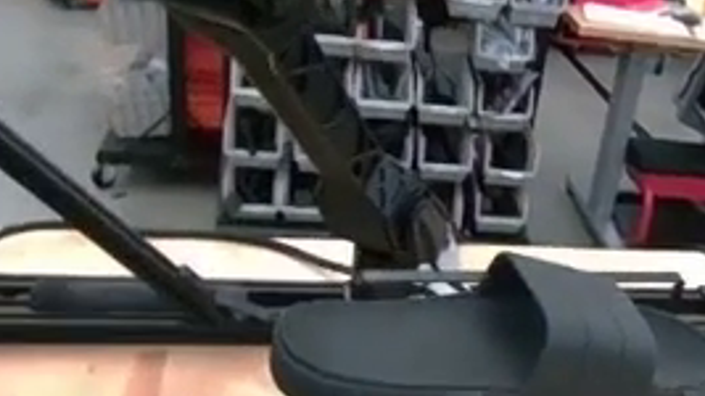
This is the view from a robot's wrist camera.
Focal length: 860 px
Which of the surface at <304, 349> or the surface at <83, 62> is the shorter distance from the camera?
the surface at <304, 349>
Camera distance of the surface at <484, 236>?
approximately 2.45 metres
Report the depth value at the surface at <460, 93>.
approximately 2.33 metres
